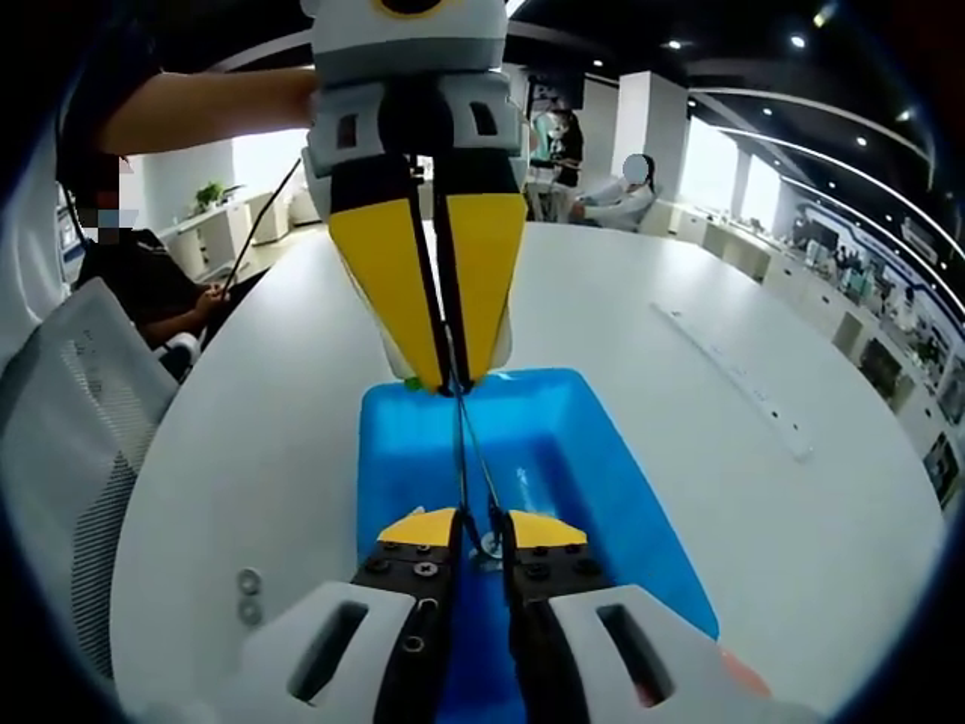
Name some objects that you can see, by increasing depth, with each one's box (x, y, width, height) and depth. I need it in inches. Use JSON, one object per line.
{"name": "small metal nut", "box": [574, 558, 28, 18], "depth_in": 2.7}
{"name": "small metal nut", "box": [525, 563, 25, 18], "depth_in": 2.7}
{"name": "blue plastic tray", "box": [357, 370, 362, 354], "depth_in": 7.8}
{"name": "white cabinet", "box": [676, 211, 31, 35], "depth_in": 92.4}

